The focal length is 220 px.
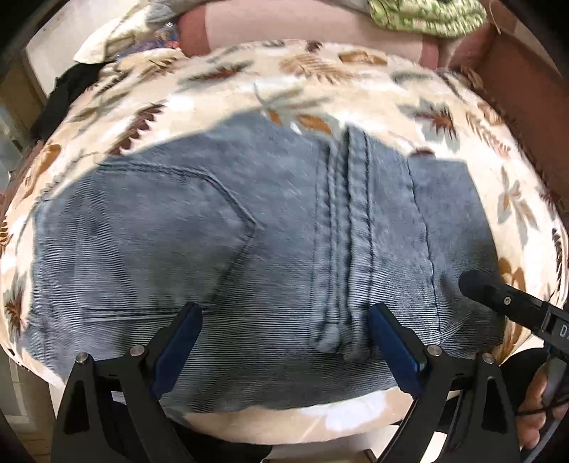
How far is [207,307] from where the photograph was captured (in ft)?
0.392

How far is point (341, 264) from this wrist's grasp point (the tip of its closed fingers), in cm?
4.4

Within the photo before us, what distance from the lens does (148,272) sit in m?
0.114

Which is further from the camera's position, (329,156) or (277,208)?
(329,156)

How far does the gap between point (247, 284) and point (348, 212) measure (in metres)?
0.085

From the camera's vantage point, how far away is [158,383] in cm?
5.6

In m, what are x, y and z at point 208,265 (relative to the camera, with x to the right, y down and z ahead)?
(-0.046, 0.012, 0.127)

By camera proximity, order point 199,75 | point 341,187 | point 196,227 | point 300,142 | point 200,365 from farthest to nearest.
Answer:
point 199,75 → point 300,142 → point 341,187 → point 196,227 → point 200,365

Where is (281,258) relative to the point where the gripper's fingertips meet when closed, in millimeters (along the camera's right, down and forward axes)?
(-1, -26, 4)

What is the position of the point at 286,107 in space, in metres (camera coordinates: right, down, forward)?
(0.003, -0.174, 0.237)

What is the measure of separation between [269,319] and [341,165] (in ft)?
0.430

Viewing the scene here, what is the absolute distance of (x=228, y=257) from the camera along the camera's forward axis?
0.131 metres

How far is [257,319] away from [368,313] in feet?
0.219

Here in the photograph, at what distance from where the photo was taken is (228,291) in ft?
0.408

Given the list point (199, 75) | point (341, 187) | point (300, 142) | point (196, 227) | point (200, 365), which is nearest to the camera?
point (200, 365)

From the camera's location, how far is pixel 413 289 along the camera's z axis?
13.1cm

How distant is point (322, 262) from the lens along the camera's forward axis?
13.5cm

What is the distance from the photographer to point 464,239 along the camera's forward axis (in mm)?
148

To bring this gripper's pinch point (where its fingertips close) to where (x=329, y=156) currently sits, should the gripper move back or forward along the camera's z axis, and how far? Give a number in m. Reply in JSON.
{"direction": "forward", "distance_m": 0.044}

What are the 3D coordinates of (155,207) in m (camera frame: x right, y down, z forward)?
(-0.086, -0.025, 0.127)

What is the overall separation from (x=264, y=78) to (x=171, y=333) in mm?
361

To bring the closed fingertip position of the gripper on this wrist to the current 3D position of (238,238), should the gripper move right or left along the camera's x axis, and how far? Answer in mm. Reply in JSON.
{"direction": "left", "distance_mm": 28}

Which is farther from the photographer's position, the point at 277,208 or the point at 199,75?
the point at 199,75

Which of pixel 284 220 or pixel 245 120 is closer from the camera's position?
pixel 284 220

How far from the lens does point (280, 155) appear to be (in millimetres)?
168

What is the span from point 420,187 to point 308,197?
107mm

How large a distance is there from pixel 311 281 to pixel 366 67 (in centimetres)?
46.0
